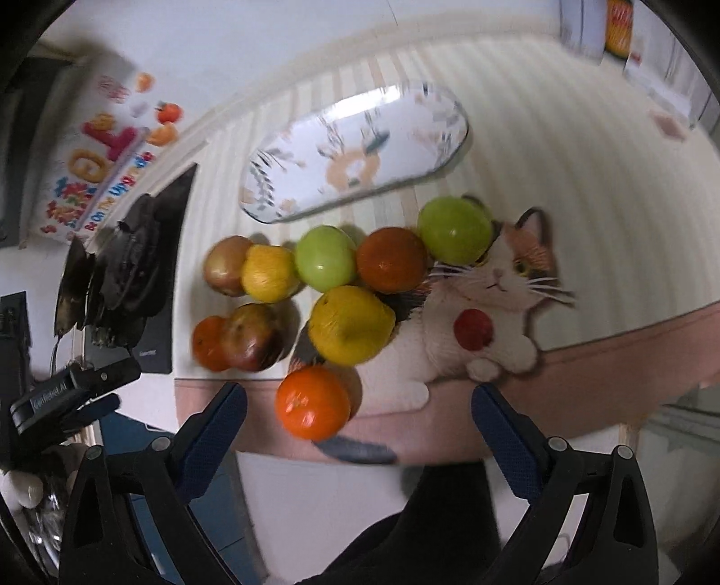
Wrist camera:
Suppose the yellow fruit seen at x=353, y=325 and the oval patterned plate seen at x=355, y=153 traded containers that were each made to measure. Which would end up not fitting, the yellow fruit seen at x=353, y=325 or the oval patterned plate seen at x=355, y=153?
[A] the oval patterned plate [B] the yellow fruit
[A] the oval patterned plate
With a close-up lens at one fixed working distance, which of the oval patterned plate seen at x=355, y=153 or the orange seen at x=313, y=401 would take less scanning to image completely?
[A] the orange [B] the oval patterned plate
[A] the orange
